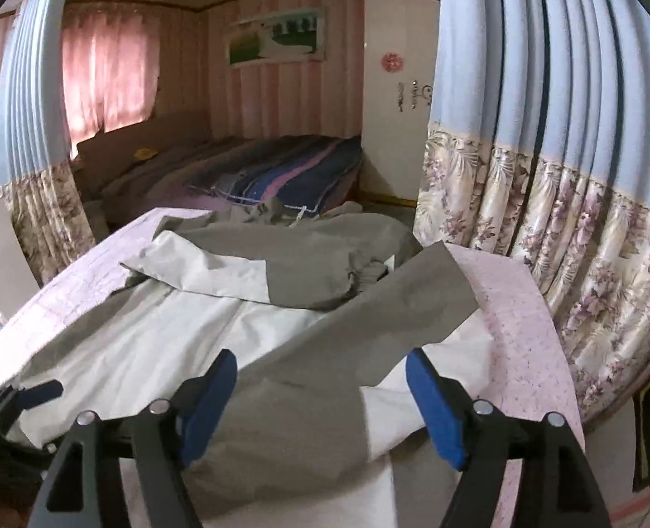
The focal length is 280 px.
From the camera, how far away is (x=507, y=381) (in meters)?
0.262

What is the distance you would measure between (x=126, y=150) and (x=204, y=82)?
5.159ft

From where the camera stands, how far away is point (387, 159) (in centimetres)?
245.7

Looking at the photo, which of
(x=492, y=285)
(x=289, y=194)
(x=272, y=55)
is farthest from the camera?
(x=272, y=55)

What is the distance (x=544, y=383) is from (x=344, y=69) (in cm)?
324.5

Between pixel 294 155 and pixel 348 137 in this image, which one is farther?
pixel 348 137

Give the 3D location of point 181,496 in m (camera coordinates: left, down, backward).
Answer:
(0.031, 0.050, -0.038)

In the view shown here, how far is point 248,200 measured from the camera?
4.768 ft

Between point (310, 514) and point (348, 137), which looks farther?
point (348, 137)

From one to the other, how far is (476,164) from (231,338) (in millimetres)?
507

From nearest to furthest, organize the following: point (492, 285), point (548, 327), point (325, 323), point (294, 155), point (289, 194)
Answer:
1. point (325, 323)
2. point (548, 327)
3. point (492, 285)
4. point (289, 194)
5. point (294, 155)

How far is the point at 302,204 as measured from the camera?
1.376m

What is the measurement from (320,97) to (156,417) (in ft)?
11.013

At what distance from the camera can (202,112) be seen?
308.1 cm

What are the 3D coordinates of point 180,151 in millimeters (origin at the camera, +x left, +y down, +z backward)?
(1494, -1186, -2451)

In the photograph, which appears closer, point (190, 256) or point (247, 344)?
point (247, 344)

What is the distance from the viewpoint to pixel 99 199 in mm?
1808

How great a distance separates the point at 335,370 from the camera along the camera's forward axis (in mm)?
258

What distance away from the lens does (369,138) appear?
7.870 feet

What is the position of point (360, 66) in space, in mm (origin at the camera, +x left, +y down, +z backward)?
(-396, -2157, -2465)

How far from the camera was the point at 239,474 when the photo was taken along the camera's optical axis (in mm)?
153

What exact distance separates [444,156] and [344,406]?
0.502m

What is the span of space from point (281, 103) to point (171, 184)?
1.954 meters
